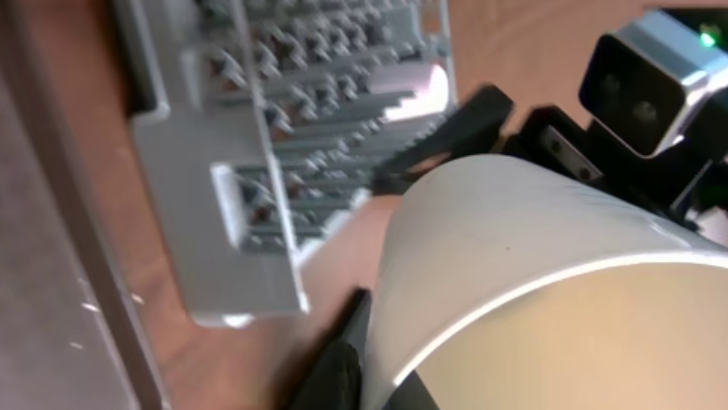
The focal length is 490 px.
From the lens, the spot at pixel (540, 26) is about 0.75 m away.
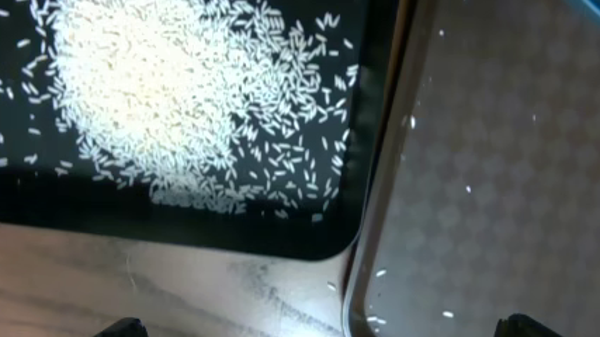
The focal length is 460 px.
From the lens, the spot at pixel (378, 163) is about 0.26 m away.
